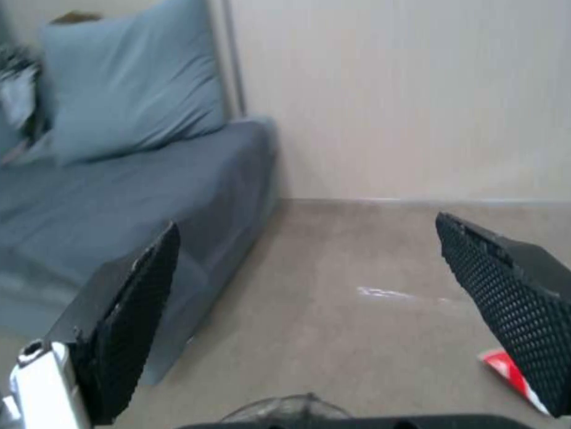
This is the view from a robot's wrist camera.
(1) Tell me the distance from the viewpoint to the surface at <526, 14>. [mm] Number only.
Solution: 781
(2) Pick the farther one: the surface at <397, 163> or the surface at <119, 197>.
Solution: surface at <397, 163>
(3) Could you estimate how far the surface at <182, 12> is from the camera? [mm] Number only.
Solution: 1006
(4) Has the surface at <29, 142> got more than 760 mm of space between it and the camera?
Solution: Yes.
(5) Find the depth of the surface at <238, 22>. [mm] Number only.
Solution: 1055
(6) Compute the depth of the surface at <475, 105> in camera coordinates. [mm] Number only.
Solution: 900
